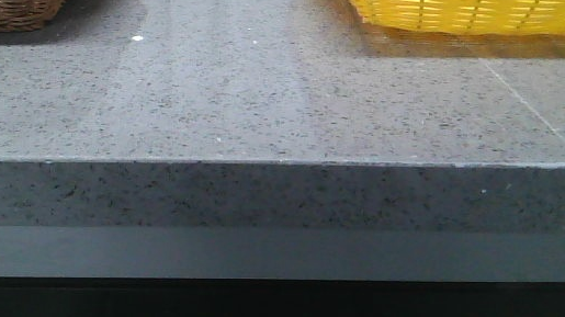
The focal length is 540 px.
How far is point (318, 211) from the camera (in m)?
0.260
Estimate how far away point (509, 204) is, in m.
0.257
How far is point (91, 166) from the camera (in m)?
0.253
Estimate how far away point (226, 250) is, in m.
0.296
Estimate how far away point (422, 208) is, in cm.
25.9
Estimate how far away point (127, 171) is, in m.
0.254
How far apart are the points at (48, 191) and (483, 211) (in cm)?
20.9
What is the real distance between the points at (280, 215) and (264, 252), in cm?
4.5
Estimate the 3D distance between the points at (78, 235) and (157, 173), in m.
0.074
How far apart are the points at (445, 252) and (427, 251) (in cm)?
1.0
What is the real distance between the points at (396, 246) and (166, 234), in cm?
12.5
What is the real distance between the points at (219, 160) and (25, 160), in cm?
9.1
